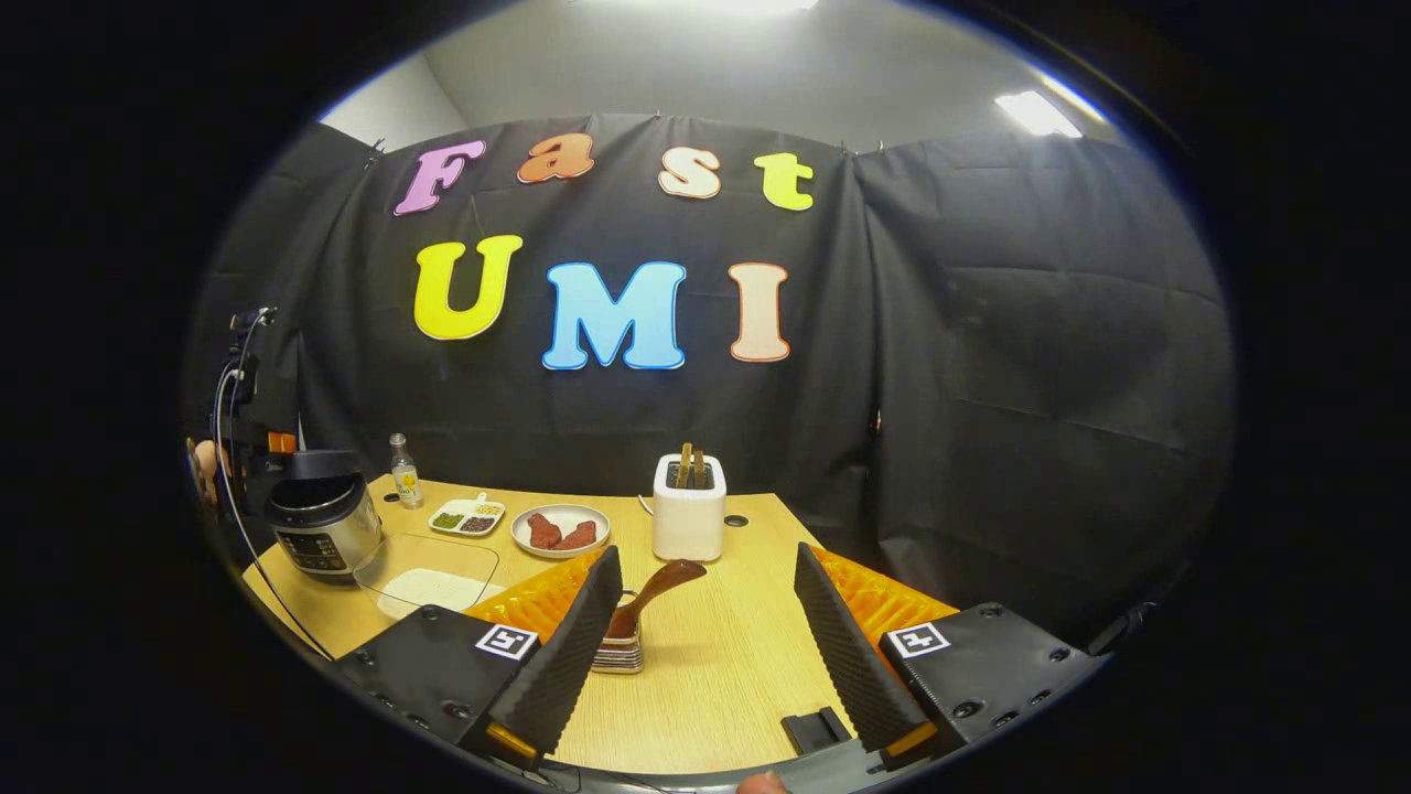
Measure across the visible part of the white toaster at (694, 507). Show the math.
Real size: about 12.0 cm
Opposite edges: (654, 506), (724, 509)
Apparent size = sqrt((724 - 654)^2 + (509 - 506)^2) = 70 px
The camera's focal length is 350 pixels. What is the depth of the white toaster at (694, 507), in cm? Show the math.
Depth = focal length * real size / apparent size = 350 * 12.0 / 70 = 60.0 cm
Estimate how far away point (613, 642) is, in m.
0.267
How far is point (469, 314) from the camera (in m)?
0.750
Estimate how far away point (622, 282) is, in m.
0.851
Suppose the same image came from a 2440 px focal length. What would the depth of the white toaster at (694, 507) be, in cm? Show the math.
Depth = focal length * real size / apparent size = 2440 * 12.0 / 70 = 418.3 cm
